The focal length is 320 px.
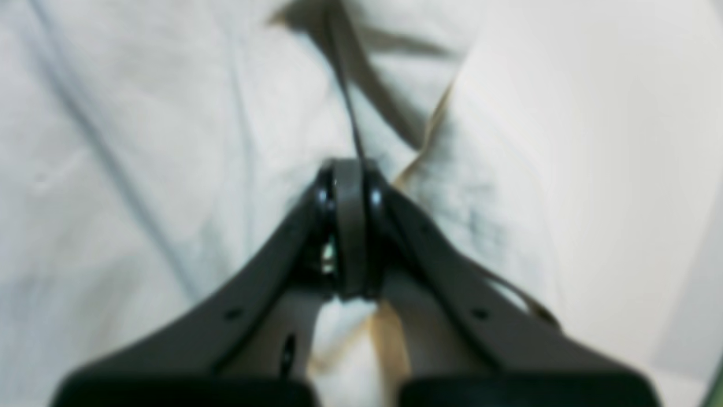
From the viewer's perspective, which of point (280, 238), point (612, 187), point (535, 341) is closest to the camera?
point (535, 341)

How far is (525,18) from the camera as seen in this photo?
0.476ft

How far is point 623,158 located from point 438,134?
122 millimetres

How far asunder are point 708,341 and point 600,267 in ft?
0.41

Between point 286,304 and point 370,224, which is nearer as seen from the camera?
point 286,304

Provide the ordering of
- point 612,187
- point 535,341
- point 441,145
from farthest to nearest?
point 612,187 > point 441,145 > point 535,341

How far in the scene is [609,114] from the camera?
16.7 cm

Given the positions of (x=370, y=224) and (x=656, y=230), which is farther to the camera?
(x=656, y=230)

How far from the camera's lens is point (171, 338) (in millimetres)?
52

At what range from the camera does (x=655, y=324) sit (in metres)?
0.18

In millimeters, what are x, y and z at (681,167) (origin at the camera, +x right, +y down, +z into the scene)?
(195, -22, 191)

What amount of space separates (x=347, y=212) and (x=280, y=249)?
0.02m

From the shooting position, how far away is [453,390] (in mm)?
38

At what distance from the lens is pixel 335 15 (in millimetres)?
113

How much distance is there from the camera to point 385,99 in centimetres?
11.8

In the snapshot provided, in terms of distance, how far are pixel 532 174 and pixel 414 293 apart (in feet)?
0.34

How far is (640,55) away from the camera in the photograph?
175 mm

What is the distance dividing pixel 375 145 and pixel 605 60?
0.463 ft

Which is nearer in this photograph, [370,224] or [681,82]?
[370,224]

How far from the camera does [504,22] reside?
0.464 ft

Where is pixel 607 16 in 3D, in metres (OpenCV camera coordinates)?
(0.128, -0.097, 0.164)

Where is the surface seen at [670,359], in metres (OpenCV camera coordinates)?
(0.190, 0.096, 0.191)

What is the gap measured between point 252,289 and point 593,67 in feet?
0.63
